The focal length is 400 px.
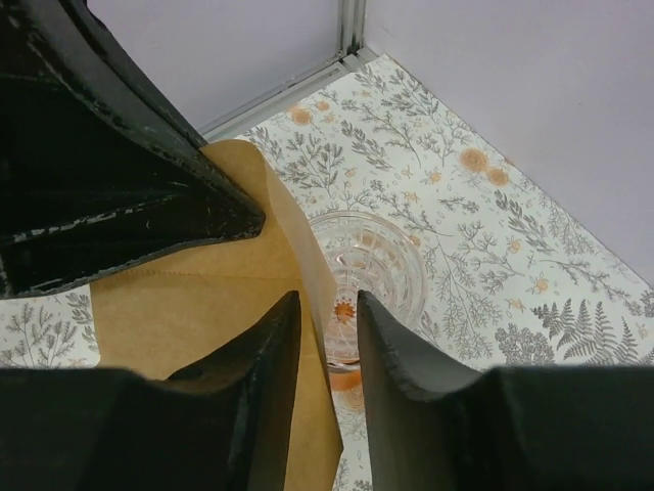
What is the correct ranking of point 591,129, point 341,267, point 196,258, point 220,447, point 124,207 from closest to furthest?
1. point 220,447
2. point 124,207
3. point 196,258
4. point 341,267
5. point 591,129

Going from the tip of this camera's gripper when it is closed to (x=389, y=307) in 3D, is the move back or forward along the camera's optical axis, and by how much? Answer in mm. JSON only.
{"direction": "forward", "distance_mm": 125}

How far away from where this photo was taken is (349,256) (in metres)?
0.29

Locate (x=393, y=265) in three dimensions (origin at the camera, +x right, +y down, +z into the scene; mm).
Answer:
(45, 11, 285)

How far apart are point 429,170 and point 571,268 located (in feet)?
0.73

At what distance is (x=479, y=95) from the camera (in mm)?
544

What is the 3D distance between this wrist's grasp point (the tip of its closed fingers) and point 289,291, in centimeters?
1.5

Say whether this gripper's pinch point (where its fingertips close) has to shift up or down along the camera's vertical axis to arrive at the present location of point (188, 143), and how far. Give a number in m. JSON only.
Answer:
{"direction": "up", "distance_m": 0.050}

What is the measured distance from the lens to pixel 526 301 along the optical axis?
1.582ft

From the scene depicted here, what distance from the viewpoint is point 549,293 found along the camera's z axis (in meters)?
0.49

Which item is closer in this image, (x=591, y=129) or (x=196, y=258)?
(x=196, y=258)

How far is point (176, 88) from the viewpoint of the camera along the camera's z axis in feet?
1.82

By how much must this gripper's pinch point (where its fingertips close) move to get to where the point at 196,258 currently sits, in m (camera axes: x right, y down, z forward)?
(-0.049, -0.016, 0.001)

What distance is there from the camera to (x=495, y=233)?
1.704 ft

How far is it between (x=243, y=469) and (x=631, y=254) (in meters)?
0.58

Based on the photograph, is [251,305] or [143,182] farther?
[251,305]

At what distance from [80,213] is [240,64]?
561 mm

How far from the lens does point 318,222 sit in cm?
29.1

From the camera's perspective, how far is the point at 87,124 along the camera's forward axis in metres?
0.09

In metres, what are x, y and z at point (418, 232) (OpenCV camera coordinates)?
(0.113, -0.022, 0.518)

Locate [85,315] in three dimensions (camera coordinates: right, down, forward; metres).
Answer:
(-0.288, 0.077, 0.465)

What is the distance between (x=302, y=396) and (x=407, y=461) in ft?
0.24

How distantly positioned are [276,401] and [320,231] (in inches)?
8.28

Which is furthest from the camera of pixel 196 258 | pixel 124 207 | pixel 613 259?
pixel 613 259

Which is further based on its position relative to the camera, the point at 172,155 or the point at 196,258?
the point at 196,258

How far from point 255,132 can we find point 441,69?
11.14 inches

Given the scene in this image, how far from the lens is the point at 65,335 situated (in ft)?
1.49
